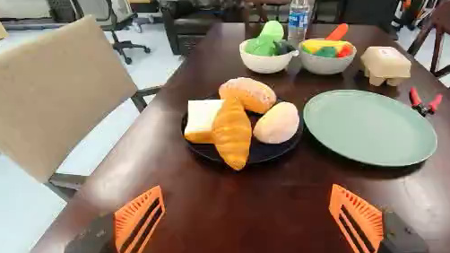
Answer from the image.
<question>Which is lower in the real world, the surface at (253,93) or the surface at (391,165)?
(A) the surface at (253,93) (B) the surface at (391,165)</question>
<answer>B</answer>
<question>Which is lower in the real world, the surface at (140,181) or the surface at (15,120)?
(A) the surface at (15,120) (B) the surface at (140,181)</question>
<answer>B</answer>
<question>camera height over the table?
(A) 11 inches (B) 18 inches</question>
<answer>A</answer>
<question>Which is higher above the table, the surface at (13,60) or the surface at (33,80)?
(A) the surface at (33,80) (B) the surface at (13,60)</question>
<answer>B</answer>
